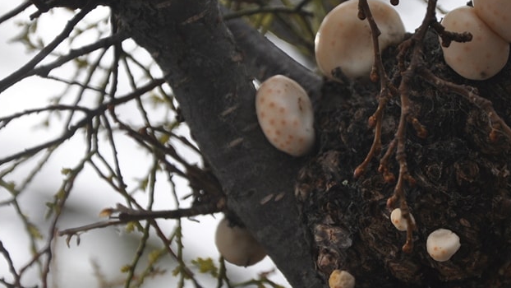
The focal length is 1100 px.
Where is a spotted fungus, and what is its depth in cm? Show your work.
Position in the image: (285, 115)
Opposite edges: (270, 77), (301, 155)
Size in the image = √((301 - 270)² + (155 - 77)²) = 84 px
True size ≈ 2.8 cm
Distance from the camera = focal length · true size / size in the image = 1100 · 2.8 / 84 = 36.7 cm
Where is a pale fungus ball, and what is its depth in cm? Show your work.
Position in the image: (355, 38)
Opposite edges: (316, 62), (397, 11)
Size in the image = √((397 - 316)² + (62 - 11)²) = 96 px
True size ≈ 3.2 cm
Distance from the camera = focal length · true size / size in the image = 1100 · 3.2 / 96 = 36.7 cm
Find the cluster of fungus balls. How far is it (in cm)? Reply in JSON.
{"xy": [428, 164], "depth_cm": 33.5}
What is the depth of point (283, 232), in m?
0.370
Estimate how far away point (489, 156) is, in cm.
33.6
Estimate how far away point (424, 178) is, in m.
0.334
